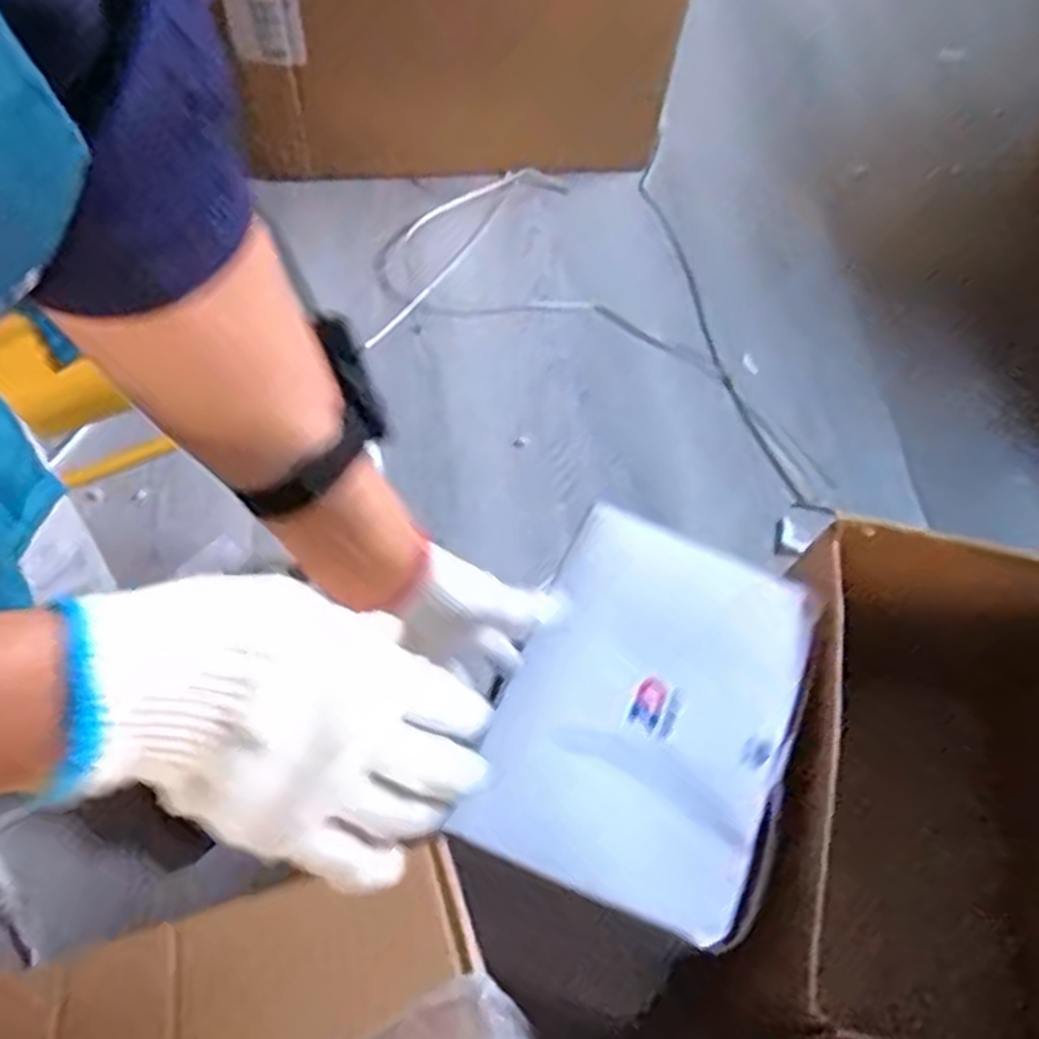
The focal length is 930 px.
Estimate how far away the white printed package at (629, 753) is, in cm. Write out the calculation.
Edges: (735, 557), (589, 899)
True span ≈ 25.3 cm
Apparent span = √((735 - 589)² + (899 - 557)²) = 372 px
Distance = focal length × true span / apparent span = 930 × 25.3 / 372 = 63.2 cm
